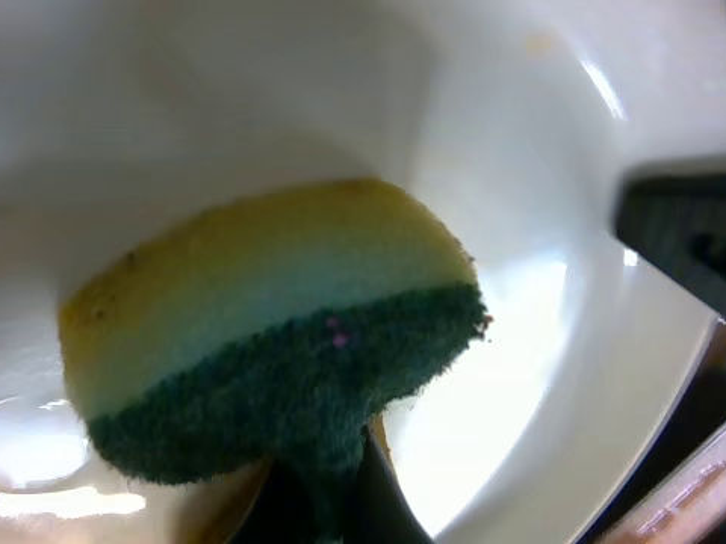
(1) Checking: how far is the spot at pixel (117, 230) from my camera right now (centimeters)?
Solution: It's 7.8 cm away.
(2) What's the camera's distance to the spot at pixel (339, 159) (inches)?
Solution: I'd estimate 3.5 in.
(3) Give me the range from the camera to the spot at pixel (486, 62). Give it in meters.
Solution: Roughly 0.091 m.
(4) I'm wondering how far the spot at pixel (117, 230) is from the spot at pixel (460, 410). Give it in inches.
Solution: Just about 3.5 in.
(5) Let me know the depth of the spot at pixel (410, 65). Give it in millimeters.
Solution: Estimated at 84 mm.
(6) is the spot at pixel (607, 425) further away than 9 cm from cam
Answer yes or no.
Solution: Yes
